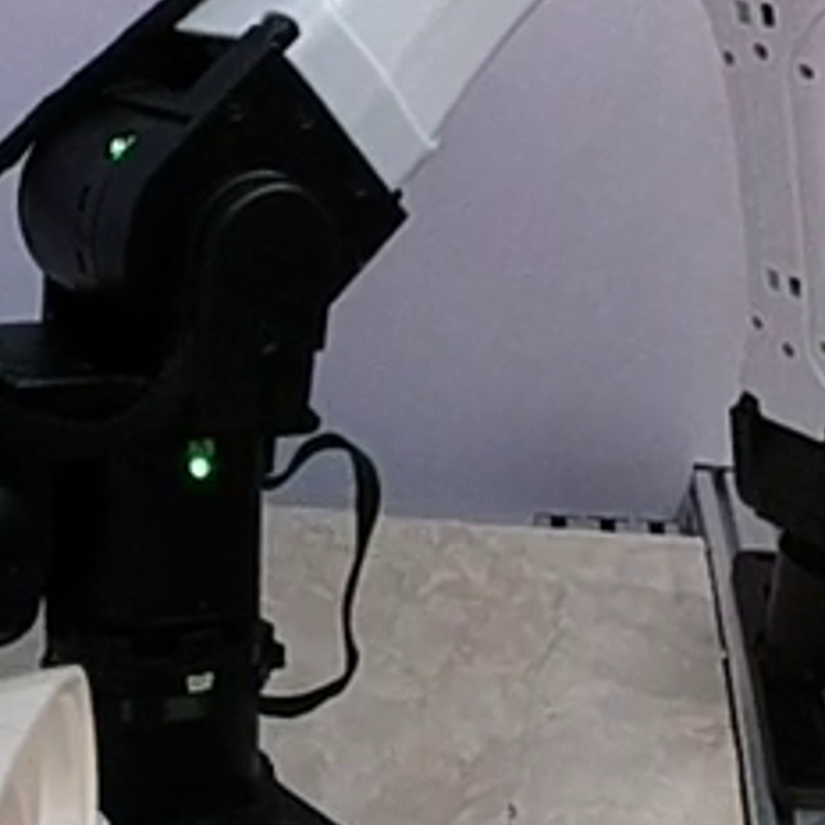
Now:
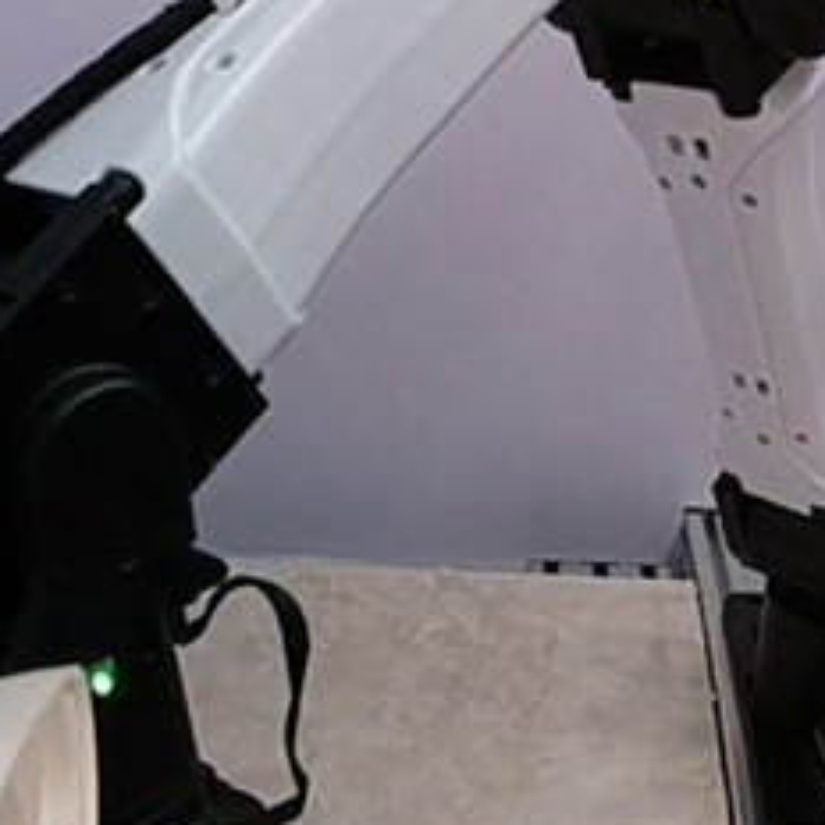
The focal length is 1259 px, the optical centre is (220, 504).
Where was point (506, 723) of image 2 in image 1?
[514, 677]
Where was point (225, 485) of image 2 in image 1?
hidden
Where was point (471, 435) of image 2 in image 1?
[478, 388]
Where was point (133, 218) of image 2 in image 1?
moved
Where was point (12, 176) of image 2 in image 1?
moved
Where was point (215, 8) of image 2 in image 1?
moved
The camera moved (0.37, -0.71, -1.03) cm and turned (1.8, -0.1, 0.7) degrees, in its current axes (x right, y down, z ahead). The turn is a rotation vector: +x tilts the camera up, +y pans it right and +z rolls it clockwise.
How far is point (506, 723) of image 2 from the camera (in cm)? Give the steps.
Match in image 1: (514, 677)
Lens distortion: too large to triangulate
Depth ≈ 57.5 cm
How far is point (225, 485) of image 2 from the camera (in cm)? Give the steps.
Match in image 1: hidden, so can't triangulate
Depth ≈ 82.3 cm
